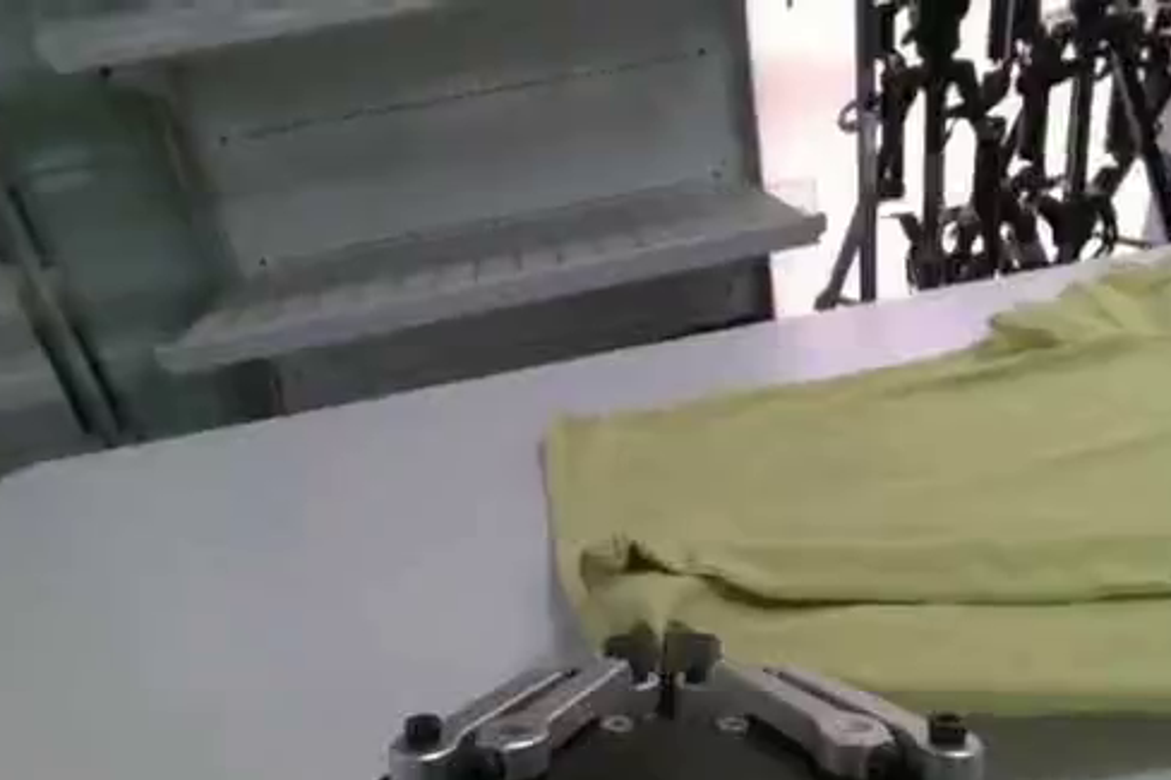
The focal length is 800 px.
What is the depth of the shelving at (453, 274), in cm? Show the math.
Physical size: about 87.2 cm
Endpoints: (190, 329), (789, 205)
Size in the image = sqrt((789 - 190)^2 + (329 - 205)^2) = 612 px
Depth = focal length * physical size / size in the image = 800 * 87.2 / 612 = 114.0 cm
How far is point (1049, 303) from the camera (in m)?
0.48
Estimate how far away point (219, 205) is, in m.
1.28
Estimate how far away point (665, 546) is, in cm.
33.3
